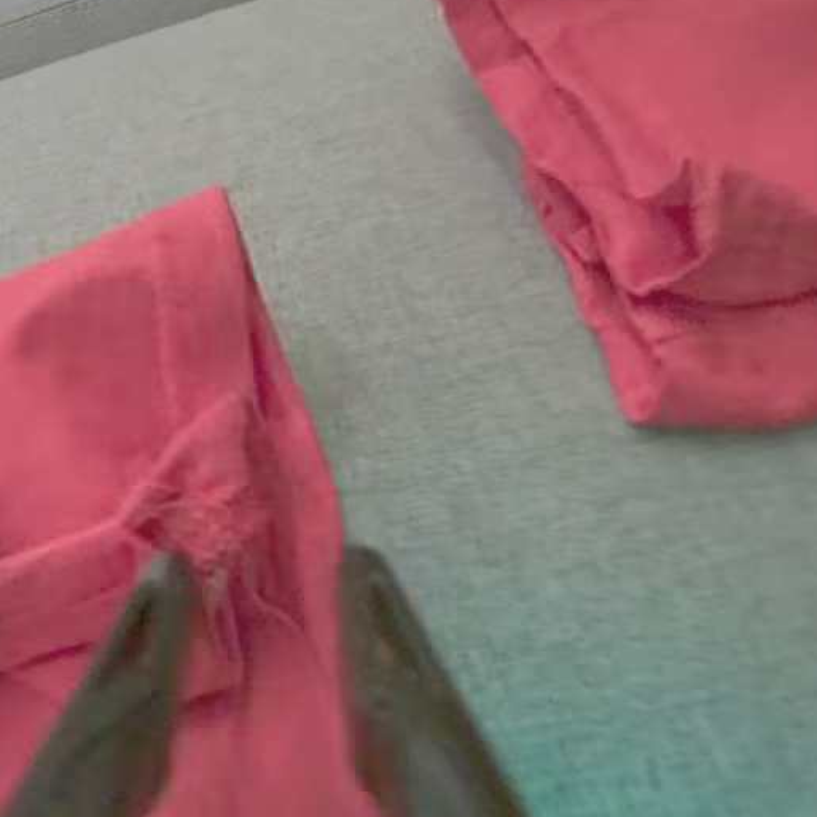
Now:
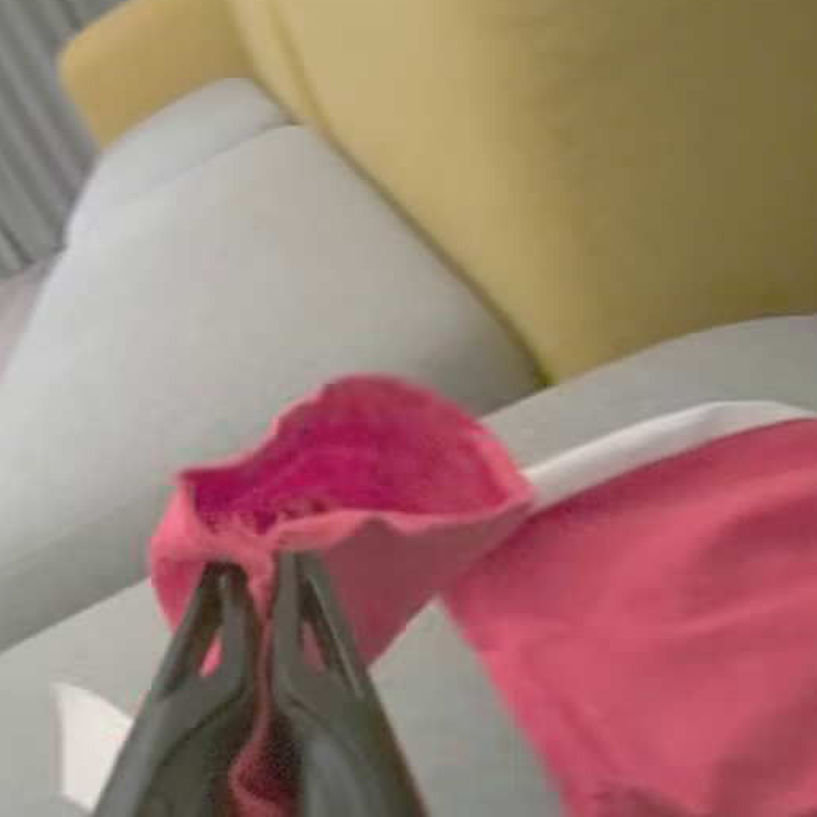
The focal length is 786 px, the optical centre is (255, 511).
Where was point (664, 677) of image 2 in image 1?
[790, 56]
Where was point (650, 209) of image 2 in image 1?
out of view
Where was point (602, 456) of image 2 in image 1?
out of view
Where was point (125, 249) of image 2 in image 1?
out of view
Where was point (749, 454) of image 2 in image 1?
out of view
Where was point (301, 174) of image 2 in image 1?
out of view
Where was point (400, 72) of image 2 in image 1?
out of view
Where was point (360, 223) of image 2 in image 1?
out of view
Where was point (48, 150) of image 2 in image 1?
out of view
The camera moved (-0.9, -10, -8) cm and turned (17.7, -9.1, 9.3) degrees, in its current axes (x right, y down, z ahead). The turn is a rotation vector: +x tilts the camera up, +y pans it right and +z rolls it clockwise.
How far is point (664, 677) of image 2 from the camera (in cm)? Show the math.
In image 1: (790, 56)
Lens distortion: too large to triangulate
Depth by eye ≈ 21.9 cm
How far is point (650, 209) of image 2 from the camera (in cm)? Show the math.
In image 1: out of view, so can't triangulate
Depth by eye ≈ 45.1 cm
